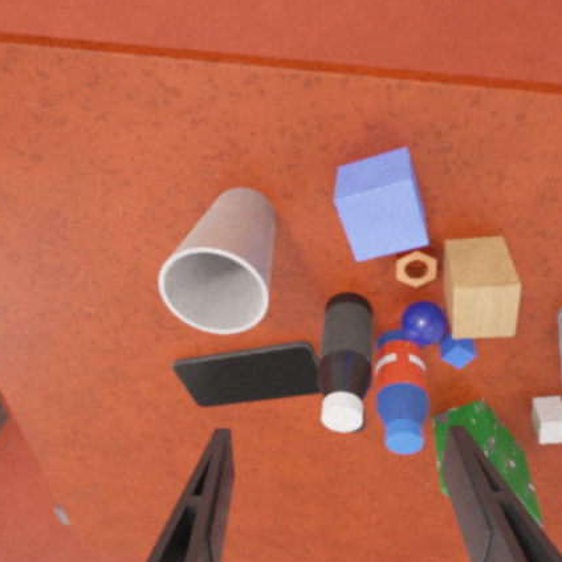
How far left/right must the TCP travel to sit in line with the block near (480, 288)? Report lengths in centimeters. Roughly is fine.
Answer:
For the block near (480, 288): 12 cm to the right.
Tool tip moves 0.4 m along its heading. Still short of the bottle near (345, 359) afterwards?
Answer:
no
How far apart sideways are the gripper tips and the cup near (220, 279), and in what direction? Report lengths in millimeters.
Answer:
About 75 mm to the left, I think.
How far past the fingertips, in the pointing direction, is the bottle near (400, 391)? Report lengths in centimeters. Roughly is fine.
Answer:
23 cm from the fingertips.
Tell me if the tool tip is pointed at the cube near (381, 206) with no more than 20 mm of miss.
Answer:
no
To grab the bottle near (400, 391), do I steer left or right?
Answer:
Looks like right.
